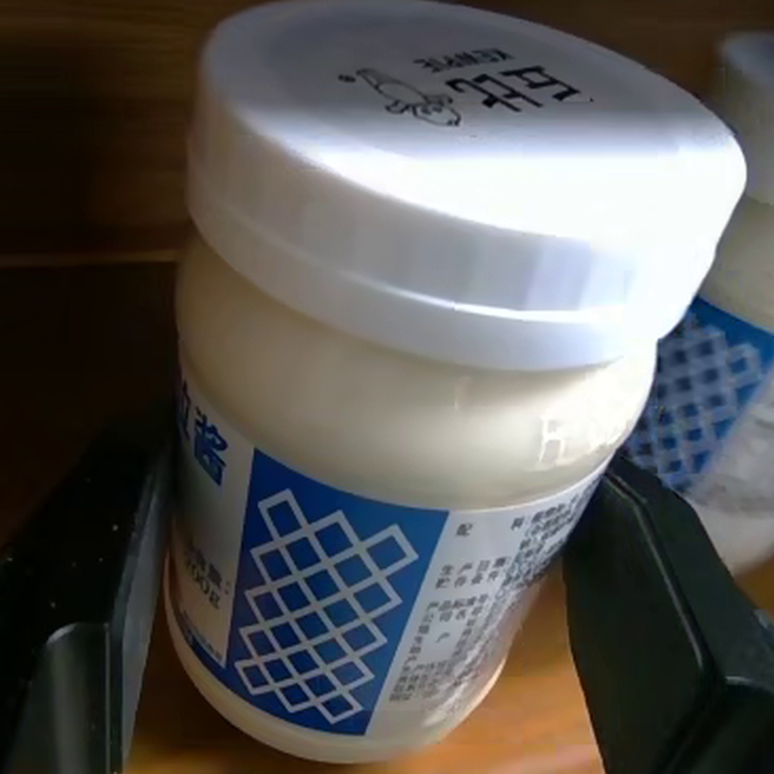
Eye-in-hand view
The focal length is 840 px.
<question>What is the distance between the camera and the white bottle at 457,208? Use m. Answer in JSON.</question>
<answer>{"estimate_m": 0.060}</answer>
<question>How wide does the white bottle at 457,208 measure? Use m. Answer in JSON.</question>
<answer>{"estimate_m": 0.044}</answer>
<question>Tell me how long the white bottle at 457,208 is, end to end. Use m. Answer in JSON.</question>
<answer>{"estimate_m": 0.093}</answer>
